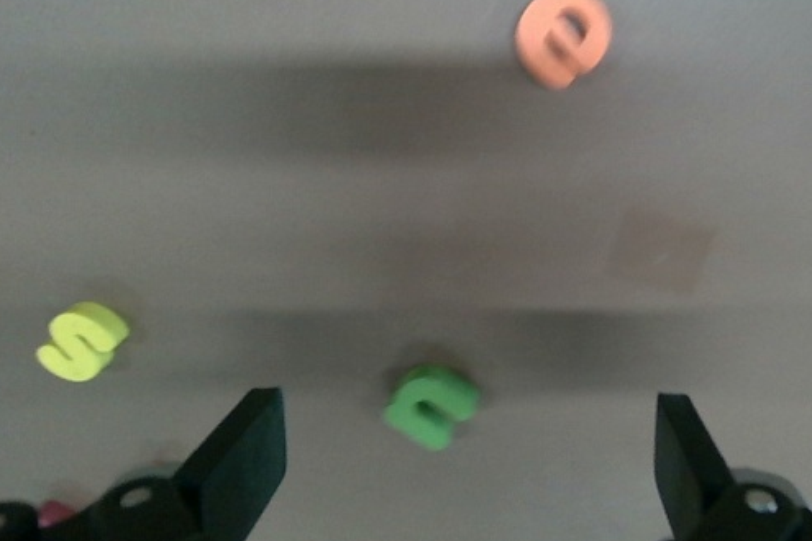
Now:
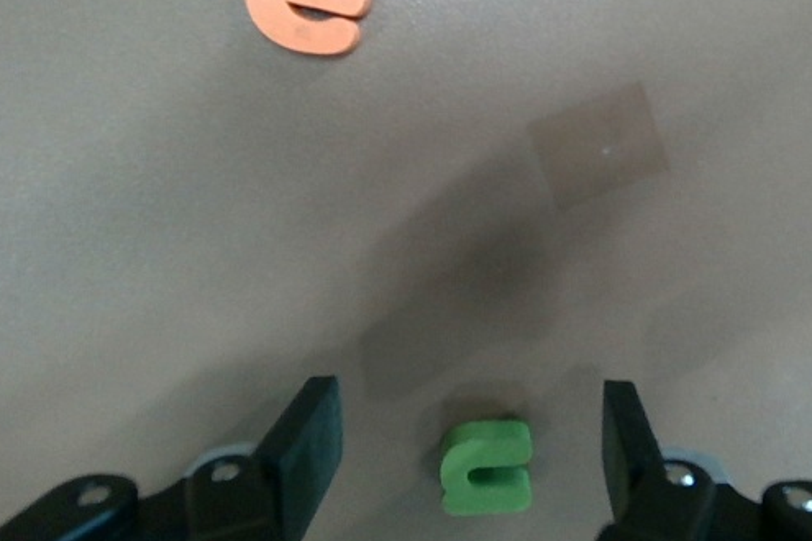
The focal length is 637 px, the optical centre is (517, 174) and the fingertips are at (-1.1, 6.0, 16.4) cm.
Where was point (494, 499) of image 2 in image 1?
[421, 429]
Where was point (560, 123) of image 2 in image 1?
[647, 221]
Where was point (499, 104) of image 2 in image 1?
[622, 182]
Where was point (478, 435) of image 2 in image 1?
[443, 380]
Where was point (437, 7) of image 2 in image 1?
[633, 96]
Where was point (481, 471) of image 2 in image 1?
[428, 405]
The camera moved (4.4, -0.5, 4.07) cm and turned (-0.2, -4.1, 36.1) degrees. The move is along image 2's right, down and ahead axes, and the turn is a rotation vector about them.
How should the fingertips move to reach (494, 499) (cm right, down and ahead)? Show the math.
Match in image 1: (421, 429)
Lens distortion: small
Corrected for the turn = (421, 429) rotated by (0.2, 4.1, -36.1) degrees = (632, 421)
Parallax in x = 632 − 494 = 138 px
Pixels from centre = 632 − 517 = 115 px
Depth = (focal length × move right − pixels from centre × move ahead) / parallax = (637 × 4.4 − 115 × 4.07) / 138 = (2802.8 − 468.05) / 138 = 2334.75 / 138 = 16.9 cm
Right of the camera = (x − centre x) × depth / focal length = (494 − 517) × 16.9 / 637 = -0.6 cm
Down from the camera = (y − centre y) × depth / focal length = (499 − 174) × 16.9 / 637 = 8.6 cm
From the fingertips = (right, down, depth) − fingertips = (-0.6, 8.6, 16.9) − (-1.1, 6.0, 16.4) = (0.5, 2.6, 0.5) cm
If I closed now, would that point be between the fingertips? no
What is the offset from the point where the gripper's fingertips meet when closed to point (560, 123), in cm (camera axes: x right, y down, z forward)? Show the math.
Match in image 1: (647, 221)
Lens distortion: small
Corrected for the turn = (647, 221) rotated by (0.2, 4.1, -36.1) degrees = (694, 119)
Parallax in x = 694 − 560 = 134 px
Pixels from centre = 694 − 517 = 177 px
Depth = (focal length × move right − pixels from centre × move ahead) / parallax = (637 × 4.4 − 177 × 4.07) / 134 = (2802.8 − 720.39) / 134 = 2082.41 / 134 = 15.5 cm
Right of the camera = (x − centre x) × depth / focal length = (560 − 517) × 15.5 / 637 = 1.0 cm
Down from the camera = (y − centre y) × depth / focal length = (123 − 174) × 15.5 / 637 = -1.2 cm
From the fingertips = (right, down, depth) − fingertips = (1.0, -1.2, 15.5) − (-1.1, 6.0, 16.4) = (2.1, -7.2, -0.9) cm
If I closed now, would that point be between the fingertips? no
